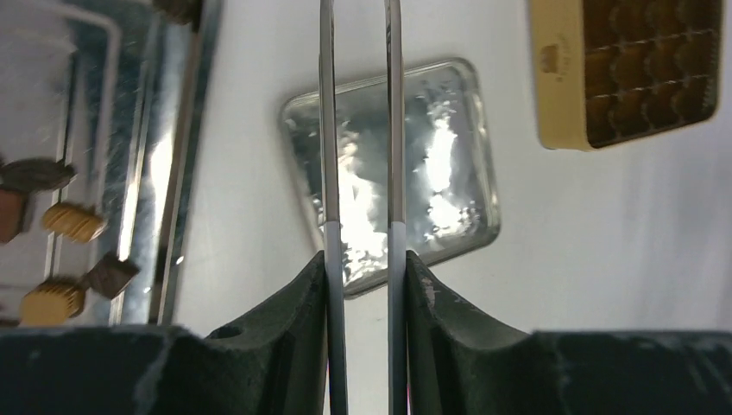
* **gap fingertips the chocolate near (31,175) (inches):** 10
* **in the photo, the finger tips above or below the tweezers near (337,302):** above
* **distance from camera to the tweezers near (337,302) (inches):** 5
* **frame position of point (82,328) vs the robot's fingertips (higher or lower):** lower
